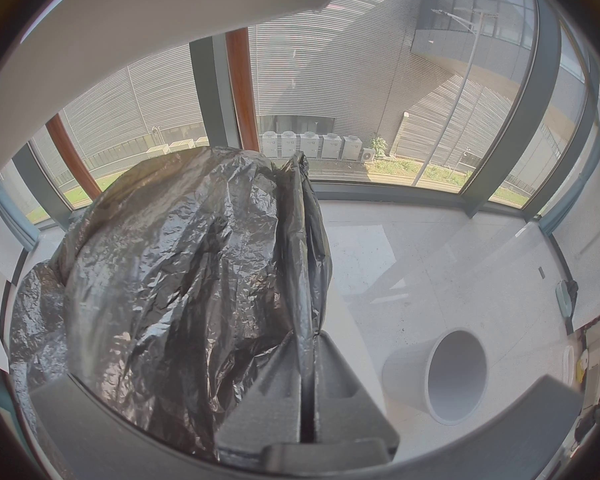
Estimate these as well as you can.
straight-line distance the surface at column 345, row 334 to the surface at column 328, row 142: 74.3 cm
camera depth of the surface at column 344, row 306: 55.4 cm
camera depth of the surface at column 400, row 321: 52.6 cm
true distance the surface at column 453, row 160 to the surface at column 444, row 300: 78.8 cm
the surface at column 386, row 164 camera distance: 77.6 cm
